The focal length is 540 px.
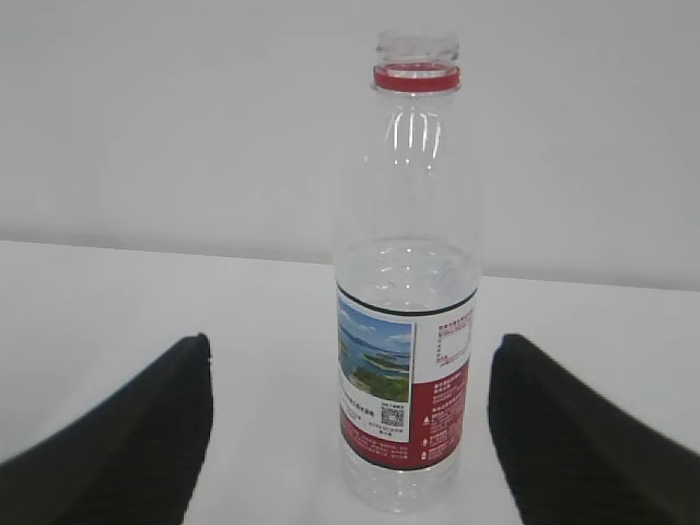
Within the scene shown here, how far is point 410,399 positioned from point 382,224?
0.081 metres

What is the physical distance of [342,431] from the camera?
0.270m

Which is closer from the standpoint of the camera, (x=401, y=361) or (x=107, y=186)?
(x=401, y=361)

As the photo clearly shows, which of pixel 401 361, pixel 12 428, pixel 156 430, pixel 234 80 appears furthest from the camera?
pixel 234 80

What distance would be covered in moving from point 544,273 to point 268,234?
0.258 m

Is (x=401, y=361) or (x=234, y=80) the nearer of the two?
(x=401, y=361)

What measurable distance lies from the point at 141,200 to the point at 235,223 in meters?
0.094

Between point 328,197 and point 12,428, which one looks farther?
point 328,197

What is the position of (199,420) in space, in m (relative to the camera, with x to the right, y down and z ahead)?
(-0.030, 0.035, 0.107)

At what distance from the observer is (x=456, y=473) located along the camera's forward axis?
280 millimetres

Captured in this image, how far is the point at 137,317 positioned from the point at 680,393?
15.19 inches

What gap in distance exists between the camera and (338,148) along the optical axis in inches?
18.24

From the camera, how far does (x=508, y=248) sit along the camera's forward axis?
0.481 meters

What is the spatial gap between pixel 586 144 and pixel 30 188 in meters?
0.513

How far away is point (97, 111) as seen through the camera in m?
0.481

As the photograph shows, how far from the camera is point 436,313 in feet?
0.696

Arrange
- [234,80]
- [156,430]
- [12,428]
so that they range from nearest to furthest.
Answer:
1. [156,430]
2. [12,428]
3. [234,80]

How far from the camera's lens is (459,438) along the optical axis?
267 mm

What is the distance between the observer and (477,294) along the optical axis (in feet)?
1.464

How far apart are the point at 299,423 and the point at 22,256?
0.345 m

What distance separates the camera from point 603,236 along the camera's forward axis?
0.464m

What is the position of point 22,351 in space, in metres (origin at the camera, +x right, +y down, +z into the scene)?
(-0.236, 0.078, 0.387)

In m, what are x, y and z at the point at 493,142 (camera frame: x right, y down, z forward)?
(0.115, -0.082, 0.439)
